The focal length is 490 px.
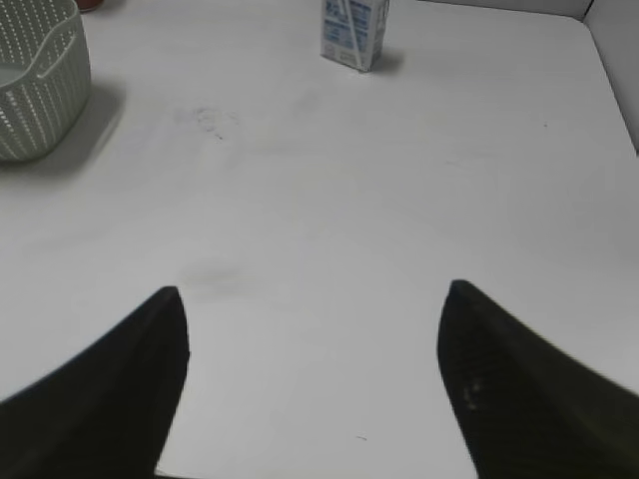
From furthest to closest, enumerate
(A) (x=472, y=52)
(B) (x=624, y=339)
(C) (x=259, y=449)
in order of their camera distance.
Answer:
1. (A) (x=472, y=52)
2. (B) (x=624, y=339)
3. (C) (x=259, y=449)

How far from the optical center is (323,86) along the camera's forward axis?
529 mm

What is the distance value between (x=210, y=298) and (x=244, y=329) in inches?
1.45

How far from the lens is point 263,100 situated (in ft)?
1.68

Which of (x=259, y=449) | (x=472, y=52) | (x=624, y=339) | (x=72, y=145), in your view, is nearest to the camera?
(x=259, y=449)

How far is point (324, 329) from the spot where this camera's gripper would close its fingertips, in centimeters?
24.1

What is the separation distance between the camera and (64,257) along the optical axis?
385 millimetres

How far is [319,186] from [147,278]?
0.17m

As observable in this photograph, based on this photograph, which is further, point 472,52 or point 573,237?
point 472,52

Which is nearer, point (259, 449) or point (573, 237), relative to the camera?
point (259, 449)

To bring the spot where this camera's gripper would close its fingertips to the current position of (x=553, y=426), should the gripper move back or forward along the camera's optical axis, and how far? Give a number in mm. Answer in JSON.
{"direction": "back", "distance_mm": 51}

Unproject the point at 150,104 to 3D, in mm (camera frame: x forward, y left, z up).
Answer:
(502, 175, 119)

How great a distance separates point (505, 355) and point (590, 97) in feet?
1.76

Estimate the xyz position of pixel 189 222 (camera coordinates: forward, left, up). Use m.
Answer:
(0.411, 0.111, -0.001)

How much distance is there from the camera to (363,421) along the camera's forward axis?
318mm

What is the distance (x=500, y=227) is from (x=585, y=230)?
0.07 meters

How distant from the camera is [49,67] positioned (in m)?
0.42

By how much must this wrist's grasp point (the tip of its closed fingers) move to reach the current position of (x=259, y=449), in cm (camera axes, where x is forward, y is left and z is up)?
(18.4, 3.8, -11.6)

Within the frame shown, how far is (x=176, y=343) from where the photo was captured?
0.11 metres

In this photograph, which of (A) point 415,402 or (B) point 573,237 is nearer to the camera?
(A) point 415,402

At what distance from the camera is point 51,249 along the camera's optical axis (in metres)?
0.39

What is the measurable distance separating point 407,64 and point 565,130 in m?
0.18

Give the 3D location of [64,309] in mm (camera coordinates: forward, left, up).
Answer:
(358, 187, -64)

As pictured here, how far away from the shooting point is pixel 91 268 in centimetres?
37.8

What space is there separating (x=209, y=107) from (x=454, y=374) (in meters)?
0.44

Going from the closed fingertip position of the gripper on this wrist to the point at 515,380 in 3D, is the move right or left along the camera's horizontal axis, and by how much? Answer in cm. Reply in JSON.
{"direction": "right", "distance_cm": 3.4}

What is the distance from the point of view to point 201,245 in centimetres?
39.7
